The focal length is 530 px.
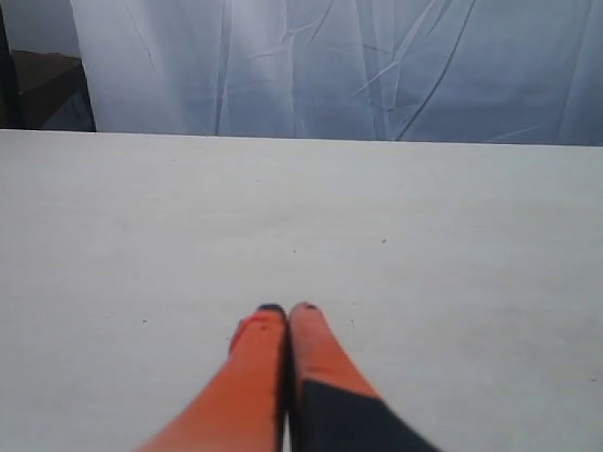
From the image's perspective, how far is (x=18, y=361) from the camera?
0.363 metres

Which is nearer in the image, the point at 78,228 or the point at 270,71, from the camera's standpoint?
the point at 78,228

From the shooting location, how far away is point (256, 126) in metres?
0.836

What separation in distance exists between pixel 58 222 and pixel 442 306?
0.363 metres

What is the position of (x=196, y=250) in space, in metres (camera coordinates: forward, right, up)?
(0.478, -0.095, -0.022)

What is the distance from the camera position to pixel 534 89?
80.1 cm

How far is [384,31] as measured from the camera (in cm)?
76.0

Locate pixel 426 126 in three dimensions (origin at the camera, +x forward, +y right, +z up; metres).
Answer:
(0.843, 0.199, 0.158)

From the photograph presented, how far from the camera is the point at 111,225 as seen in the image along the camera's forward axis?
511 millimetres

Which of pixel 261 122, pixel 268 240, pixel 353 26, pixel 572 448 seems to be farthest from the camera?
pixel 261 122

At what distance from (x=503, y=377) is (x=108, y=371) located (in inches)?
10.38

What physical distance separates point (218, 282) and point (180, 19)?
466 millimetres

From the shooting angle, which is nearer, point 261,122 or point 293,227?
point 293,227

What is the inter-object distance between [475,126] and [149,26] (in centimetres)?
51.7

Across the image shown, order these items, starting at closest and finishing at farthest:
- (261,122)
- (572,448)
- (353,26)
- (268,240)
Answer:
1. (572,448)
2. (268,240)
3. (353,26)
4. (261,122)

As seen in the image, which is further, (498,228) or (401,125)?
(401,125)

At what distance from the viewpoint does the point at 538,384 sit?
361 mm

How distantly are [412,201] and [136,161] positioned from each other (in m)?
0.329

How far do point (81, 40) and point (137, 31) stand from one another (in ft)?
0.275

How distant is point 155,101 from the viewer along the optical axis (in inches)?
31.49

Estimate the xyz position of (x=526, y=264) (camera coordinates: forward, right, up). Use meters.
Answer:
(0.475, 0.196, -0.033)

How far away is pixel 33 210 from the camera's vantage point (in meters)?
0.530

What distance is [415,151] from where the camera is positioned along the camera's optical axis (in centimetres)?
67.7
